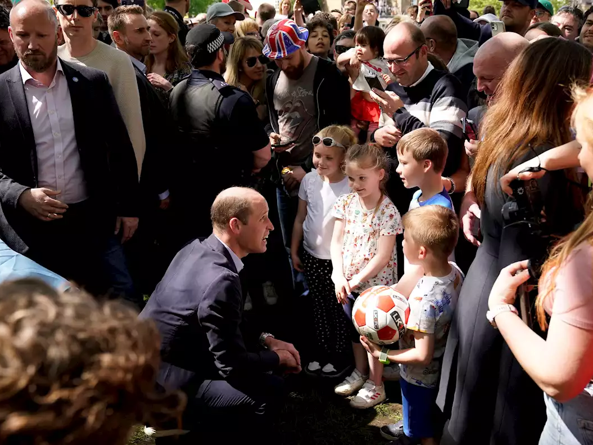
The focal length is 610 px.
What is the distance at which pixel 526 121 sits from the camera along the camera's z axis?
227 cm

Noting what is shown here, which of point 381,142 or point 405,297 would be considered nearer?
point 405,297

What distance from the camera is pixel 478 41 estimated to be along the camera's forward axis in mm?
5838

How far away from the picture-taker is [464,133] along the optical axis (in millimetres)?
3778

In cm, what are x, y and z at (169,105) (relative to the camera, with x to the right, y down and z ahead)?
(-89, -82, 435)

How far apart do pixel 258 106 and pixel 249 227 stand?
2.54 metres

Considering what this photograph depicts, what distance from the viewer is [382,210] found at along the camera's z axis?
12.4 feet

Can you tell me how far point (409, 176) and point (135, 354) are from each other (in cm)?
271

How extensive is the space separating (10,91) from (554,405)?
307 centimetres

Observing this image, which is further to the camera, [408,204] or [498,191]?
[408,204]

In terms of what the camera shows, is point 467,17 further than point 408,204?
Yes

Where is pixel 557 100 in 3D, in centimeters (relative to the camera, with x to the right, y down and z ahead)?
(96, -45, 223)

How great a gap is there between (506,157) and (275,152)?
2590 mm

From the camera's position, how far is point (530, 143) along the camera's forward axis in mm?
2239

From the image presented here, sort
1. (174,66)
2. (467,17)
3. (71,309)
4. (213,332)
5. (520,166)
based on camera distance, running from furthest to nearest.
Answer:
(467,17) → (174,66) → (213,332) → (520,166) → (71,309)

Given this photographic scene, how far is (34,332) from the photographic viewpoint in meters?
0.92

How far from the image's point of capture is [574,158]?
208 cm

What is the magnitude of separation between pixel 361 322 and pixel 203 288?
79 cm

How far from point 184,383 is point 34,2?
85.4 inches

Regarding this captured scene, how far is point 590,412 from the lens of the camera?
5.69ft

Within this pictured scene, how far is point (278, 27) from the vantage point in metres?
4.76

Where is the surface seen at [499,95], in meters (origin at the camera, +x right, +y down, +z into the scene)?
(0.83, -0.52, 2.47)

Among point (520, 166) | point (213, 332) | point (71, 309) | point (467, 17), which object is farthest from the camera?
point (467, 17)
